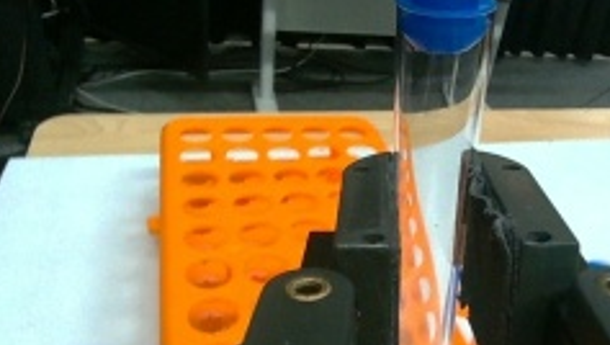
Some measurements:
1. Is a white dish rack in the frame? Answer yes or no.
No
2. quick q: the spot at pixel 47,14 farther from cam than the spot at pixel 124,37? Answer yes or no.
No
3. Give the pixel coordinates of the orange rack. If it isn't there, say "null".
245,209
